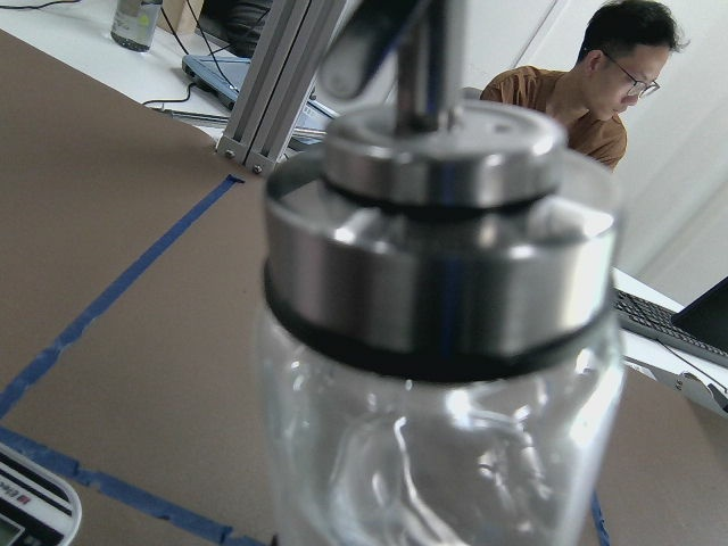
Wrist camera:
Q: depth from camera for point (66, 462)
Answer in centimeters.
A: 25.3
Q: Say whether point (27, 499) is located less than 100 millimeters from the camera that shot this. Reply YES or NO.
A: NO
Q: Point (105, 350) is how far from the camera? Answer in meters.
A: 0.312
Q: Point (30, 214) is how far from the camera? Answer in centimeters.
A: 36.7
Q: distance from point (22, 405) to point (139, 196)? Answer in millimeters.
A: 224
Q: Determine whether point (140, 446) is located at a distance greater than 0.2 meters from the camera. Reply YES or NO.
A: YES
